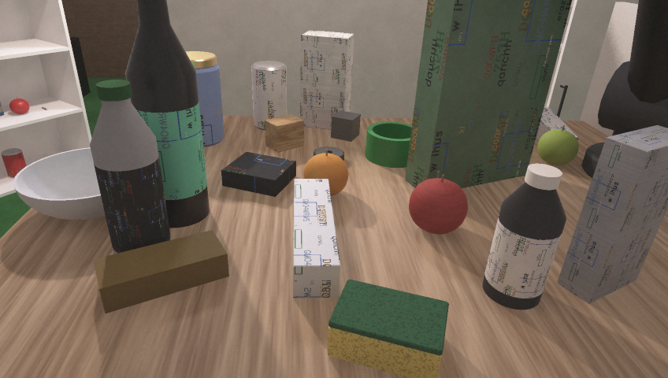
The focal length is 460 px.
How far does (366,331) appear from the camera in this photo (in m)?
0.374

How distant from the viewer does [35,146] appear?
2133 millimetres

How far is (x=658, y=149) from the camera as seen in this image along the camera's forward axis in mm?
403

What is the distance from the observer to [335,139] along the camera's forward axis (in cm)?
86.1

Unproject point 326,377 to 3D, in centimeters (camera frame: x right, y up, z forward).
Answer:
(-0.6, -15.8, 38.0)

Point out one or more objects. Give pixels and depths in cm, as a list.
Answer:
- block (160, 269): 45.0 cm
- box (325, 76): 86.1 cm
- sponge (388, 330): 37.6 cm

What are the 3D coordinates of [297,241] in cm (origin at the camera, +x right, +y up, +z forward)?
(-3.9, -5.6, 48.3)

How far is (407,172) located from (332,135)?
0.691ft

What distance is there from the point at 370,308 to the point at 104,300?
250 millimetres

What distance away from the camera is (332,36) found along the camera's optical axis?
83.2 centimetres

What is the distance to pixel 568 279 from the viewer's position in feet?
1.611

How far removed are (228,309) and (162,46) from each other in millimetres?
285

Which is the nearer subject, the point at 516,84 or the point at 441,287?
the point at 441,287

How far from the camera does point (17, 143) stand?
6.772ft

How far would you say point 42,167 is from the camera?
2.008ft

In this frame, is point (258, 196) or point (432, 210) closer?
point (432, 210)

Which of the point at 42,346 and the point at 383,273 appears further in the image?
the point at 383,273

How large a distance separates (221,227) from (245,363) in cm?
22.3
